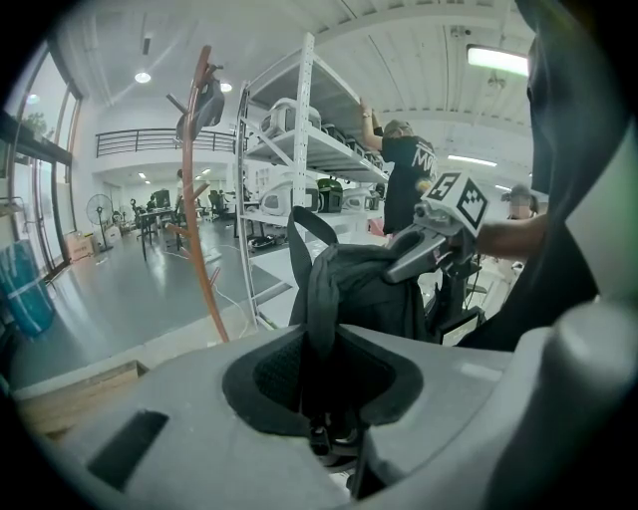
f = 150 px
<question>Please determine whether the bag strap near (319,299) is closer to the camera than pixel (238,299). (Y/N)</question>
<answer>Y.</answer>
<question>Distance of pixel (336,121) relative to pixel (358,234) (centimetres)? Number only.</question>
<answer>178.4</answer>
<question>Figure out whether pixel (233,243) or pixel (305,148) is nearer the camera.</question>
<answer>pixel (305,148)</answer>
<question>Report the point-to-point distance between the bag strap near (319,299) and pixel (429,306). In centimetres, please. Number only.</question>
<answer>104.8</answer>
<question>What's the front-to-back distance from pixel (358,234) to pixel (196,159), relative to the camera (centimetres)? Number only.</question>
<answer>132.5</answer>
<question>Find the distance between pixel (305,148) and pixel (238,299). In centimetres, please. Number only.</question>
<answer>126.2</answer>
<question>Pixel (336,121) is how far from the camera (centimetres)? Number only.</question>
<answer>107.7</answer>
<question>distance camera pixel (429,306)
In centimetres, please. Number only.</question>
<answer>81.4</answer>
